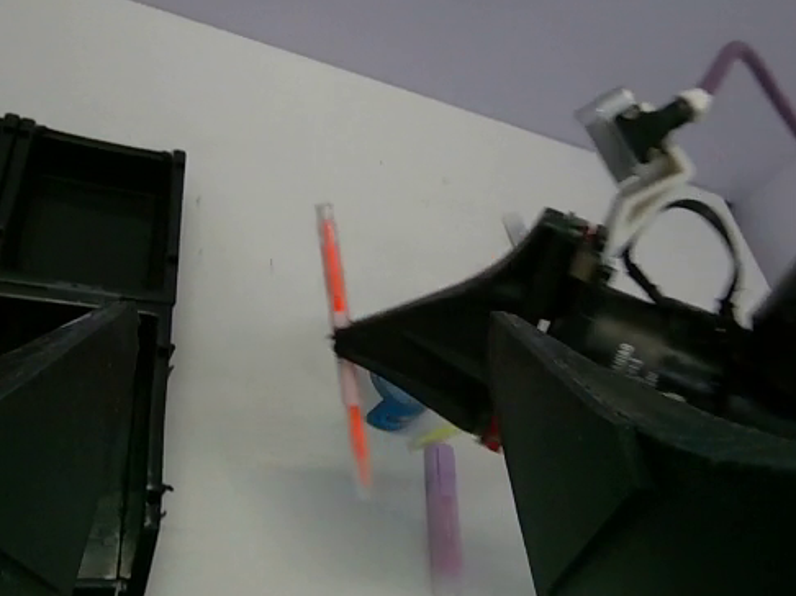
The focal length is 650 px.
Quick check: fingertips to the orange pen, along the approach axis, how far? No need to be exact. 11 cm
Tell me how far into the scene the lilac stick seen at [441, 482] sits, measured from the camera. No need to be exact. 50 cm
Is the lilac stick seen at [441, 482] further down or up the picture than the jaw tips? Down
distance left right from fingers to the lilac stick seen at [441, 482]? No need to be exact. Right by 9 cm
